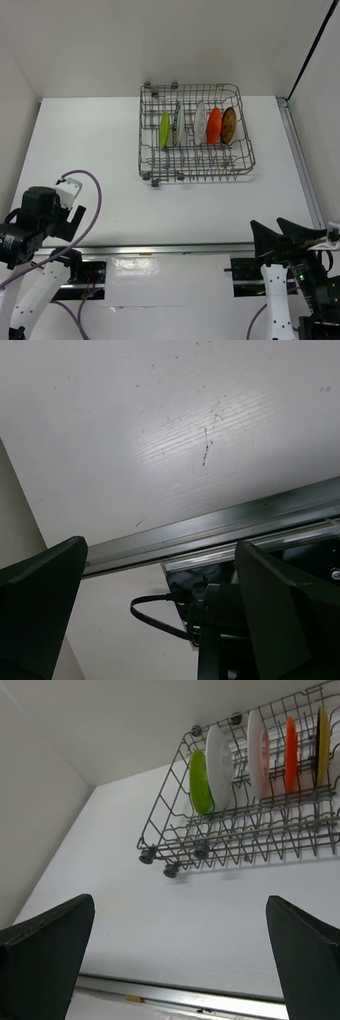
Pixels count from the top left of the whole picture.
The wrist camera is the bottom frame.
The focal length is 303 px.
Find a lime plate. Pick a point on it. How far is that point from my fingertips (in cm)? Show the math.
Where the fingertips would meet: at (178, 901), depth ≈ 14.9 cm
Lime plate: at (201, 782), depth ≈ 67.7 cm
Forward = object depth − fingertip depth = 67.7 − 14.9 = 52.8 cm
Right of the fingertips ≈ 2.9 cm
Down from the fingertips ≈ -19.9 cm
Straight-line distance = √(forward² + right² + down²) = √(52.8² + 2.9² + (-19.9)²) = 56.5 cm
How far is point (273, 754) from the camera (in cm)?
75.6
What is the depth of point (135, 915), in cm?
64.9
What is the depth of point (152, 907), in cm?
63.9
